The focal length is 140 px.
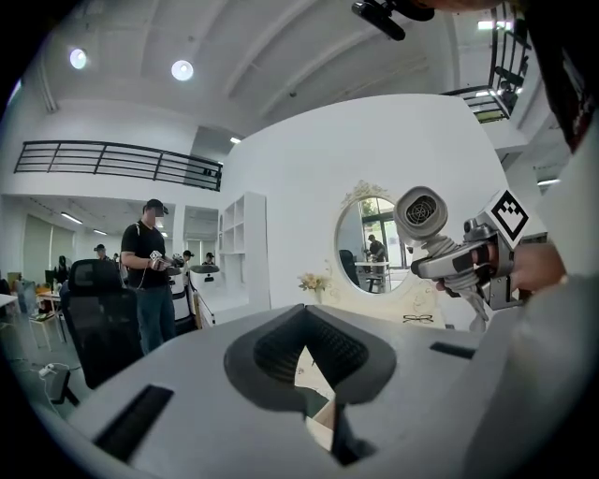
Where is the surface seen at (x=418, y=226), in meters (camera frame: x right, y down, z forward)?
(0.150, -0.013, 0.147)

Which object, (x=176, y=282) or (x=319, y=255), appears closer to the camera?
(x=319, y=255)

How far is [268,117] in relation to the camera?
153.01 inches

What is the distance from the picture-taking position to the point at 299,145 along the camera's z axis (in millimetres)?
1201

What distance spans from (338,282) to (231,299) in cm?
111.9

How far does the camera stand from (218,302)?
122.8 centimetres

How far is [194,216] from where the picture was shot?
125.79 inches

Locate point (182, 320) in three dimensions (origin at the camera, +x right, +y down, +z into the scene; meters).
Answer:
(-1.805, 1.286, 1.613)

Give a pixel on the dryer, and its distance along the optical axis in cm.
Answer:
[423,218], 14.7 cm

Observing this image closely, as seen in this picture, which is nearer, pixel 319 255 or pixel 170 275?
pixel 319 255

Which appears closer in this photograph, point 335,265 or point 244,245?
point 335,265

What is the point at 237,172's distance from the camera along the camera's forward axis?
227.2 cm

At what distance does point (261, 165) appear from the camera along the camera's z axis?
65.43 inches

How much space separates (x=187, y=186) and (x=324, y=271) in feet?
10.798

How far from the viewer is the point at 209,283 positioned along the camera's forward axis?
2016 millimetres

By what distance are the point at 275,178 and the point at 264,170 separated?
313 millimetres

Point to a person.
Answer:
(148, 272)

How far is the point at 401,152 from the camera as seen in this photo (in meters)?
0.635

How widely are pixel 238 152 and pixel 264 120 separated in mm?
2826
